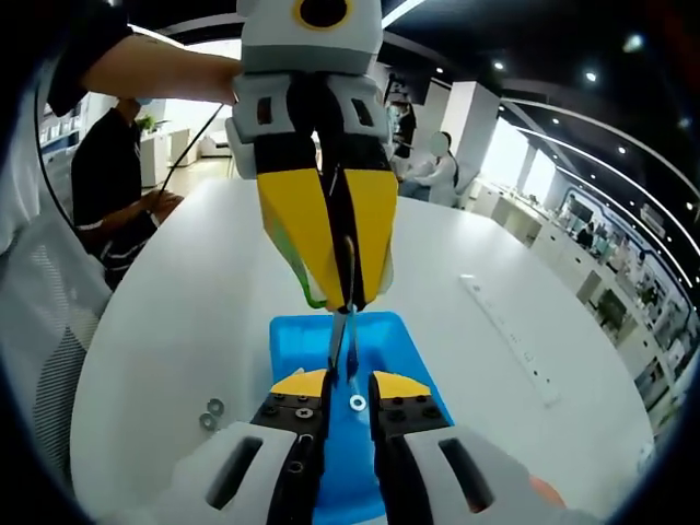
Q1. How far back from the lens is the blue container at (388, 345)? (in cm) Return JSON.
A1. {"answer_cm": 22.3}

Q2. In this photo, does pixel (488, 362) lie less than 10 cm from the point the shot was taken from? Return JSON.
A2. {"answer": false}

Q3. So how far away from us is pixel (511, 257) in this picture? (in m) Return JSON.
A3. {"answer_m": 0.605}

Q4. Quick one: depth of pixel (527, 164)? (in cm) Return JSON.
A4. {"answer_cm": 374.6}

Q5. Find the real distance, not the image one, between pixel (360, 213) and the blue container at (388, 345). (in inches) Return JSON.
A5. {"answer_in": 7.0}

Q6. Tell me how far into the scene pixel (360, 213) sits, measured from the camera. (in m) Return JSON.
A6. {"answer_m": 0.077}

